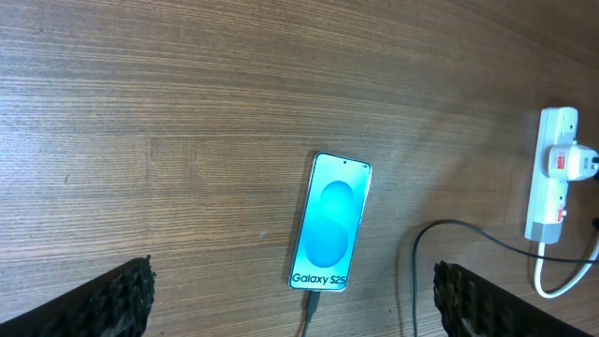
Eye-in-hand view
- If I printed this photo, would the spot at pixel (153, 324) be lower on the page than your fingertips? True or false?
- true
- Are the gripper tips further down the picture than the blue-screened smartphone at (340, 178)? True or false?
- true
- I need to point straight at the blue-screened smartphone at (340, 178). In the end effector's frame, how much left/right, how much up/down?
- right 1.7 inches / down 3.1 inches
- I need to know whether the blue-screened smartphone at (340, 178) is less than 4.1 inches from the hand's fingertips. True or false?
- false
